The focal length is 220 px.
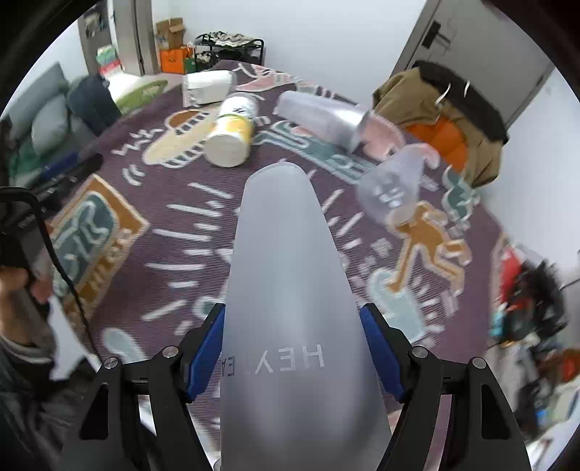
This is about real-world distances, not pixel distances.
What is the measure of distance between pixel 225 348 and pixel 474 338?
0.374 m

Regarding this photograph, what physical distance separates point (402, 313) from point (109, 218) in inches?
16.60

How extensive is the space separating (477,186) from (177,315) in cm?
109.7

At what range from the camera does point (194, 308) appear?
8.65 inches

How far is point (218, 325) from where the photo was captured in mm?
95

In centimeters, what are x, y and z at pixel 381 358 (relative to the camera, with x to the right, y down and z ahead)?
(3.5, 4.4, 7.8)

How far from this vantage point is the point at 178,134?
312 mm

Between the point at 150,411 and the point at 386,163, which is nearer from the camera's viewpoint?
the point at 150,411

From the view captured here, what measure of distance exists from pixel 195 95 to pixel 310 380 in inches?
17.88

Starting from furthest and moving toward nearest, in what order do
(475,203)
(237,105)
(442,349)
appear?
(475,203)
(237,105)
(442,349)

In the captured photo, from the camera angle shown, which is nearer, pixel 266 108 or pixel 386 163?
pixel 386 163

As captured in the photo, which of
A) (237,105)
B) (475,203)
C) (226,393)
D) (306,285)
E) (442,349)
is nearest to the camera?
(226,393)

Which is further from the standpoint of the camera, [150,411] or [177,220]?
[177,220]

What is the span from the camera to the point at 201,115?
0.338 metres

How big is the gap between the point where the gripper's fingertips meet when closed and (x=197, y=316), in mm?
141

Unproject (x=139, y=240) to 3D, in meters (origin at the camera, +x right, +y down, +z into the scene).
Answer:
(-0.194, -0.011, 0.234)

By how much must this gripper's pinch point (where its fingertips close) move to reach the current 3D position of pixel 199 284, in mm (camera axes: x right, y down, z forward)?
(-105, 3, 102)

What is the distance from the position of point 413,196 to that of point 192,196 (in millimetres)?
282

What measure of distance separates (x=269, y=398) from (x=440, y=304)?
0.999 ft

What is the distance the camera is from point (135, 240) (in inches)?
9.13

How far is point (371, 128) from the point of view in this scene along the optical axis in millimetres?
365

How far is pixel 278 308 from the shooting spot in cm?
9.4

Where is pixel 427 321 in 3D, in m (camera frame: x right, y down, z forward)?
(0.185, 0.101, 0.257)

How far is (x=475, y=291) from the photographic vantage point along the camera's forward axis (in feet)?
0.949

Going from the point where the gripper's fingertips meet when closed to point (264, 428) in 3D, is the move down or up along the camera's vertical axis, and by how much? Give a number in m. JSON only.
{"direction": "down", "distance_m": 0.023}

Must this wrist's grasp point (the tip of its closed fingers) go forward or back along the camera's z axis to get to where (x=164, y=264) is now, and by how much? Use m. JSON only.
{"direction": "forward", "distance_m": 0.101}

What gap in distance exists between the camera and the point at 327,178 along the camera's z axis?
318 mm
